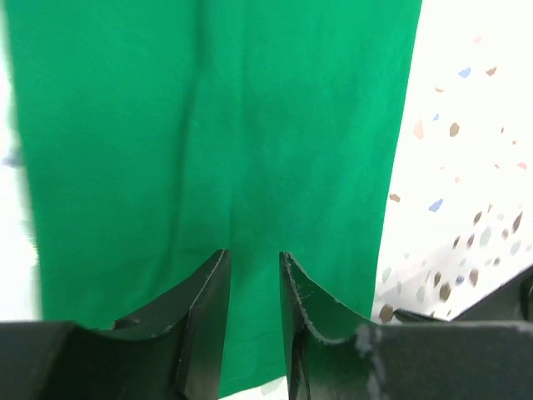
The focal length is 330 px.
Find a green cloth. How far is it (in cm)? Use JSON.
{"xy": [189, 128], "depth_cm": 15.2}
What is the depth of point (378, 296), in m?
0.25
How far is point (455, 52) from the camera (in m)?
0.23
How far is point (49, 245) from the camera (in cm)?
14.3
